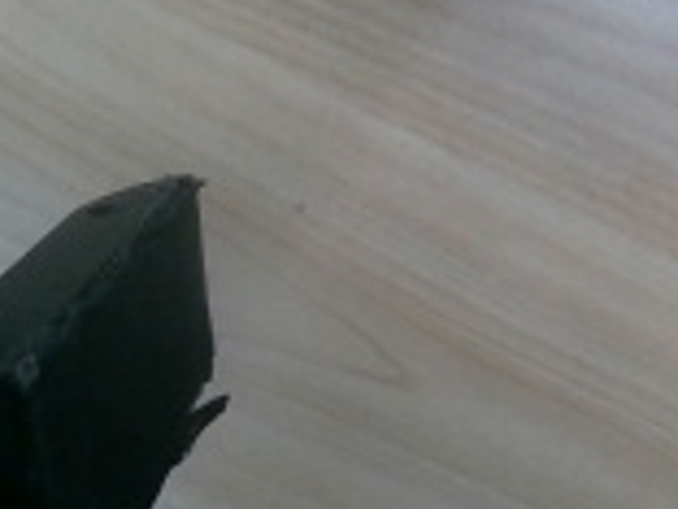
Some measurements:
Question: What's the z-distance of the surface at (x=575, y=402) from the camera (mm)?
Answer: About 211 millimetres.

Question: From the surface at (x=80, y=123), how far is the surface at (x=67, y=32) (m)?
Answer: About 0.018 metres.

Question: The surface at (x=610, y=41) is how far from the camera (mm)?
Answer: About 193 millimetres.

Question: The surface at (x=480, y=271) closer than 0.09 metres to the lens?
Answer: No.

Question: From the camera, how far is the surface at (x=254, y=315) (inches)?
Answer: About 8.2 inches.

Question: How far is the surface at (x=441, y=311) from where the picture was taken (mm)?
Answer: About 207 millimetres.

